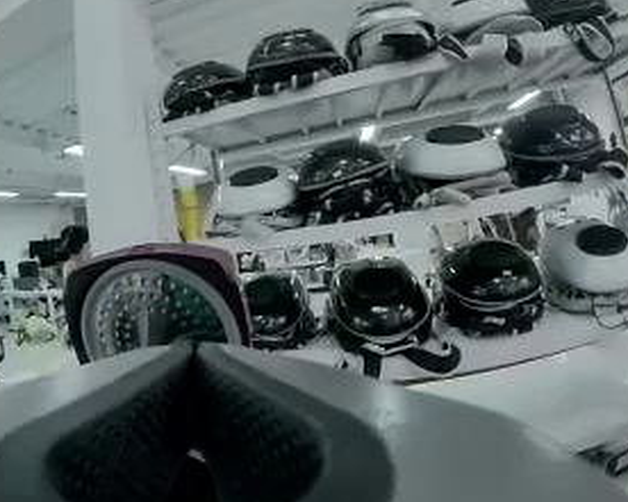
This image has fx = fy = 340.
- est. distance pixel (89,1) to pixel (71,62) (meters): 1.441
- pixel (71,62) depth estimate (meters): 1.860
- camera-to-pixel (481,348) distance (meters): 1.082
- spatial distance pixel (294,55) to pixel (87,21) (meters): 0.808
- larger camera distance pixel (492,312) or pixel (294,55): pixel (492,312)
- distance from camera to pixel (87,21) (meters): 0.888
